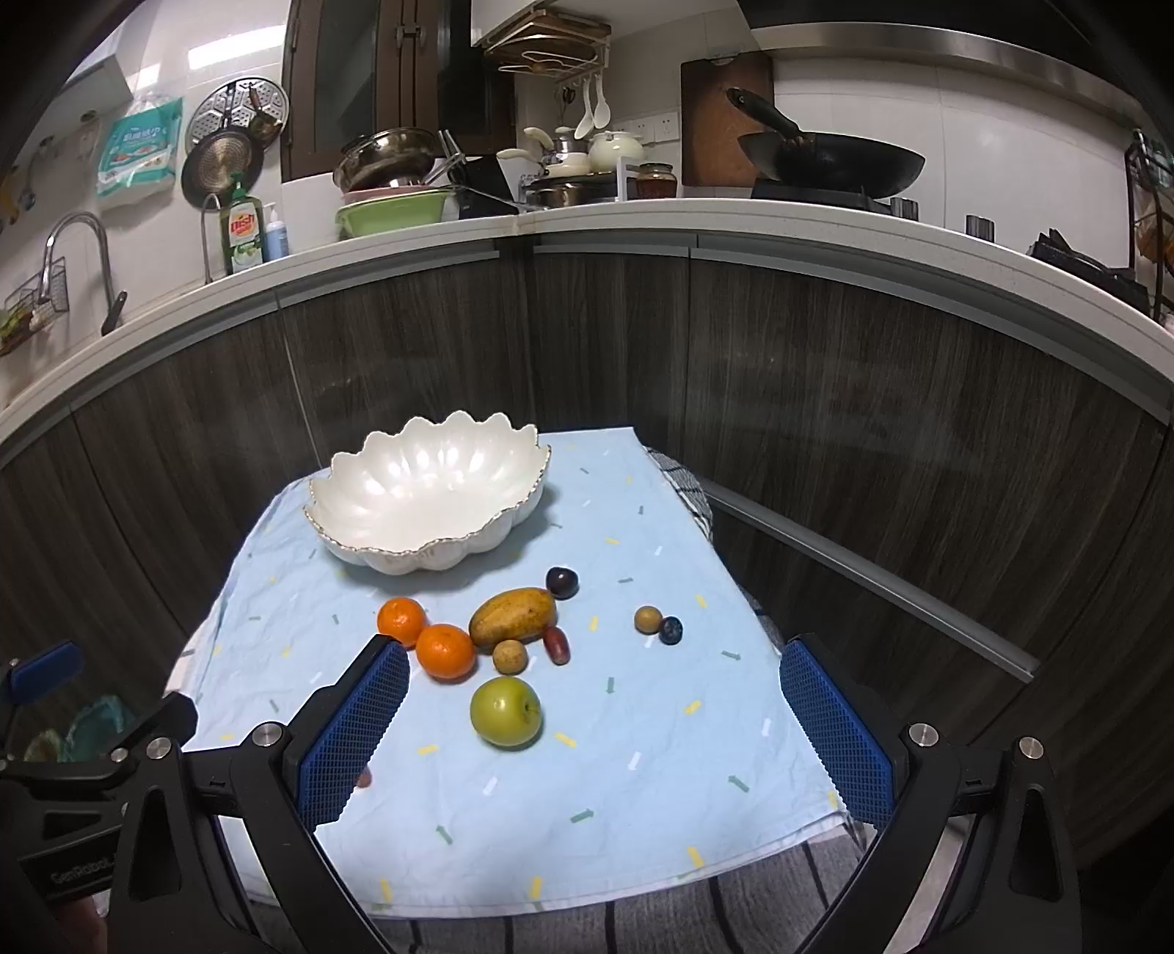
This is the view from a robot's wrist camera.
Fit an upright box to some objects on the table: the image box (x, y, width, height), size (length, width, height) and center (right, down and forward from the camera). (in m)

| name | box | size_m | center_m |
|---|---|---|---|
| green apple | [470, 676, 72, 72] | [0.043, 0.042, 0.039] | [-0.053, 0.159, 0.267] |

